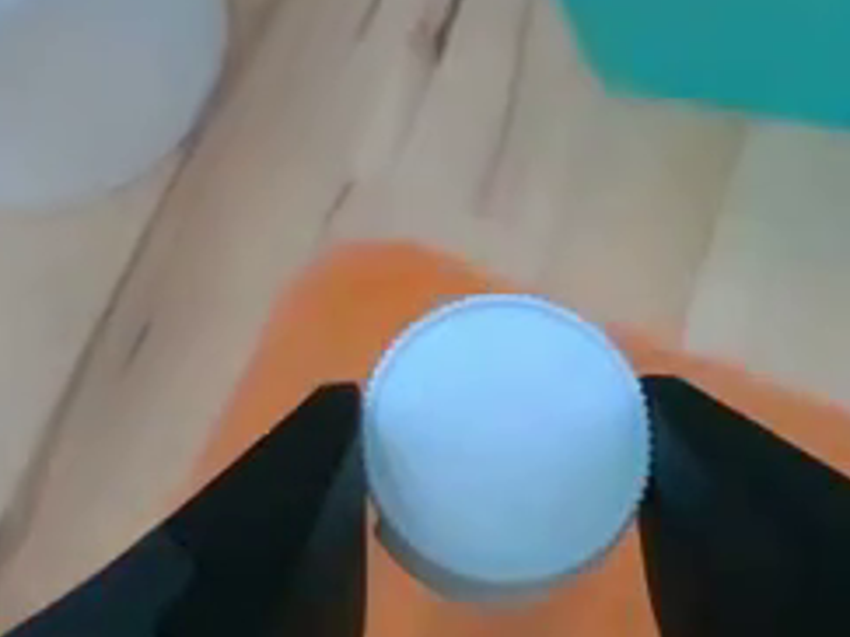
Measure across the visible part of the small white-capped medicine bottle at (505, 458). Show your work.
Physical size ~ 2.6 cm
Edges: (505, 295), (505, 600)
Size in pixels = 600 - 295 = 305 px
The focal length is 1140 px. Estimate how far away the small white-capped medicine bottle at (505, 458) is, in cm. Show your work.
Distance from the camera = focal length * physical size / size in pixels = 1140 * 2.6 / 305 = 9.7 cm
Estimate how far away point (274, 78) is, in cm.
29.7
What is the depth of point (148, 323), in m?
0.276
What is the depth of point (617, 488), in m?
0.097
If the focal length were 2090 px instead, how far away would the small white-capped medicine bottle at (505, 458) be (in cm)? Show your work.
Distance from the camera = focal length * physical size / size in pixels = 2090 * 2.6 / 305 = 17.8 cm
